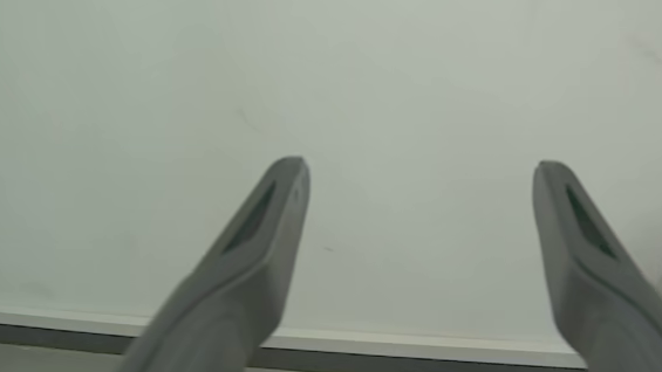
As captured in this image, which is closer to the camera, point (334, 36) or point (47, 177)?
point (334, 36)

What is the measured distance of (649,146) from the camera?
1.746ft

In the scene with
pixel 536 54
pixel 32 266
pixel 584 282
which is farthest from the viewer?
pixel 32 266

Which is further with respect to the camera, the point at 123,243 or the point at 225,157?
the point at 123,243

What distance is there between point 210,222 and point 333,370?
0.265 meters

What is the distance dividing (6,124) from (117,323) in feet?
1.038

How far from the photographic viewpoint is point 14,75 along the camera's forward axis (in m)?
0.747

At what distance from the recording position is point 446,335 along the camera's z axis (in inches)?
28.76

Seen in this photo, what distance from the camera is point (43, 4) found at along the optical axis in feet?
2.243

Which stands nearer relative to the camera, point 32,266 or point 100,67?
point 100,67

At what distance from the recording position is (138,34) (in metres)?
0.662

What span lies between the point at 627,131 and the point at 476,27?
0.611 feet

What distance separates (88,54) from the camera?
69.8cm

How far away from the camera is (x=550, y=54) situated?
523 millimetres

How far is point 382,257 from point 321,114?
0.640ft

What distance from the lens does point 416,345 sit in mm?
741

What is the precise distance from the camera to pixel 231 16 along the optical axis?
61.6 centimetres

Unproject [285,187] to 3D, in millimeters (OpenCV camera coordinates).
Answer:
(-8, 0, 101)

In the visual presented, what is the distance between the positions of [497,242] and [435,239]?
7.3cm

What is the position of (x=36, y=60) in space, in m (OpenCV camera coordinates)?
(-0.347, -0.152, 0.725)

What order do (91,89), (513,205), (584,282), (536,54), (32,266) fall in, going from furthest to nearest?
1. (32,266)
2. (91,89)
3. (513,205)
4. (536,54)
5. (584,282)

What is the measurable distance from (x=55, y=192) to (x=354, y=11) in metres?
0.492

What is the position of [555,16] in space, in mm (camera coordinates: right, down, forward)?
(210, -160, 505)
